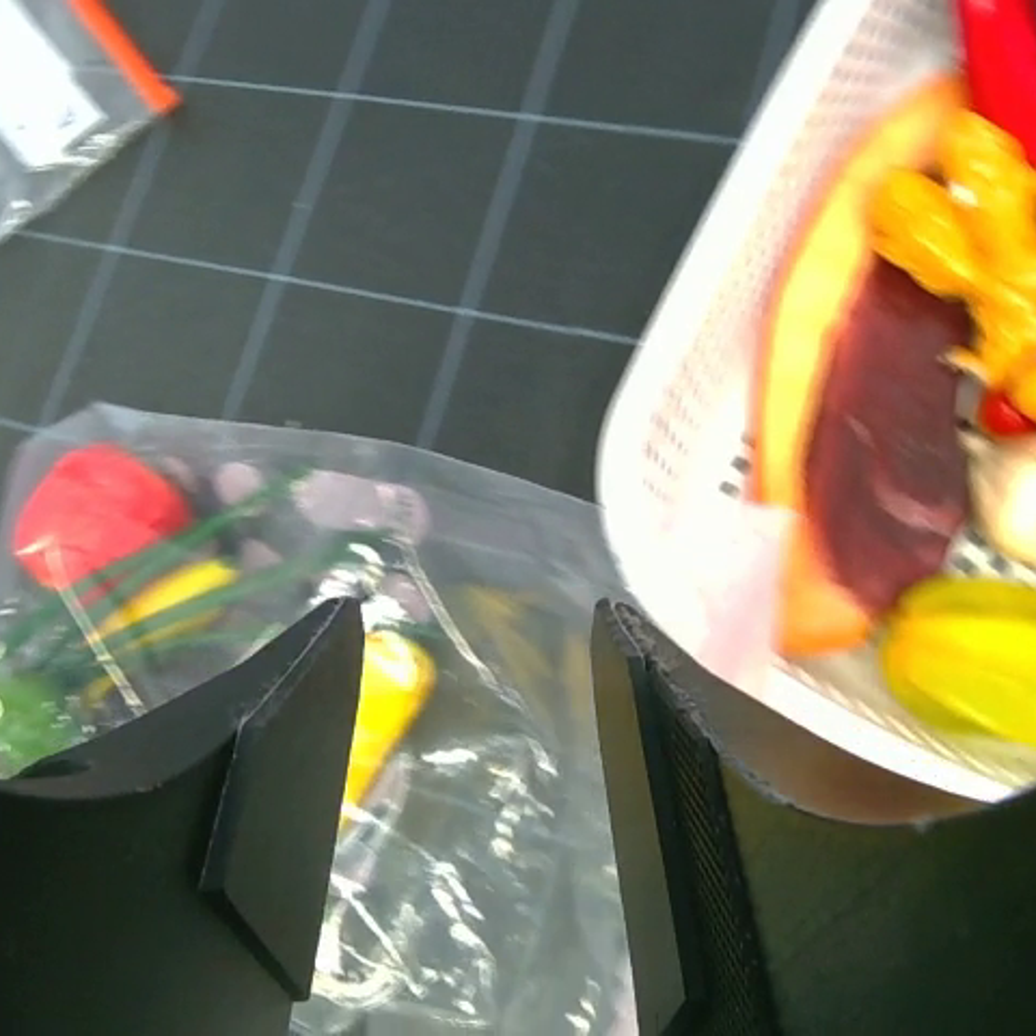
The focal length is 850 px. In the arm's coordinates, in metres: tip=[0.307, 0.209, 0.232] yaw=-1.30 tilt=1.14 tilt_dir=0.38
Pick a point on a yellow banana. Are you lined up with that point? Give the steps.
Yellow banana: pixel (1006, 659)
Where the gripper would land if it went straight down: (604, 689)
Offset right in the picture ≈ 0.136 m
Offset up in the picture ≈ 0.005 m
Picture right, in the arm's axes = (cos(yaw), sin(yaw)) = (cos(-1.30), sin(-1.30)) = (0.267, -0.964)
Picture up, in the arm's axes = (-sin(yaw), cos(yaw)) = (0.964, 0.267)
Move = offset right × picture right + offset up × picture up = 0.136 × (0.267, -0.964) + 0.005 × (0.964, 0.267) = (0.041, -0.130) m
Goal = tip + move = (0.307, 0.209) + (0.041, -0.130) = (0.348, 0.079) m
Distance to move = √(0.041² + (-0.130)²) = 0.136 m
Lined up (within 0.02 m)? 0.136 ≥ 0.02, so no
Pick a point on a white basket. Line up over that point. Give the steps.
White basket: pixel (670, 475)
Where the gripper would land if it went straight down: (604, 689)
Offset right in the picture ≈ 0.031 m
Offset up in the picture ≈ 0.079 m
Picture right, in the arm's axes = (cos(yaw), sin(yaw)) = (cos(-1.30), sin(-1.30)) = (0.267, -0.964)
Picture up, in the arm's axes = (-sin(yaw), cos(yaw)) = (0.964, 0.267)
Move = offset right × picture right + offset up × picture up = 0.031 × (0.267, -0.964) + 0.079 × (0.964, 0.267) = (0.084, -0.009) m
Goal = tip + move = (0.307, 0.209) + (0.084, -0.009) = (0.391, 0.200) m
Distance to move = √(0.084² + (-0.009)²) = 0.084 m
Lined up before moving (within 0.02 m)? 0.084 ≥ 0.02, so no
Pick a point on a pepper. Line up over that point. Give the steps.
Pepper: pixel (1011, 70)
Where the gripper would land if it went straight down: (604, 689)
Offset right in the picture ≈ 0.166 m
Offset up in the picture ≈ 0.223 m
Picture right, in the arm's axes = (cos(yaw), sin(yaw)) = (cos(-1.30), sin(-1.30)) = (0.267, -0.964)
Picture up, in the arm's axes = (-sin(yaw), cos(yaw)) = (0.964, 0.267)
Move = offset right × picture right + offset up × picture up = 0.166 × (0.267, -0.964) + 0.223 × (0.964, 0.267) = (0.259, -0.100) m
Goal = tip + move = (0.307, 0.209) + (0.259, -0.100) = (0.566, 0.109) m
Distance to move = √(0.259² + (-0.100)²) = 0.278 m
Lined up before moving (within 0.02 m)? 0.278 ≥ 0.02, so no
